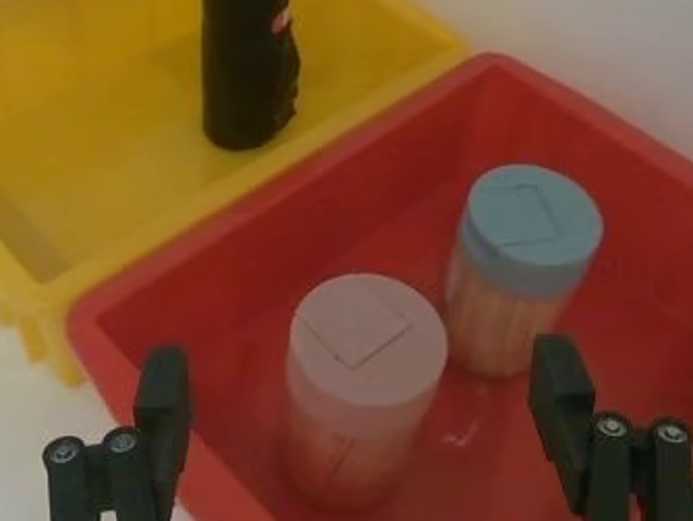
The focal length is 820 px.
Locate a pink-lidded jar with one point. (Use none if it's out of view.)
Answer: (355, 447)
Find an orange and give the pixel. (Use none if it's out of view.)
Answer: none
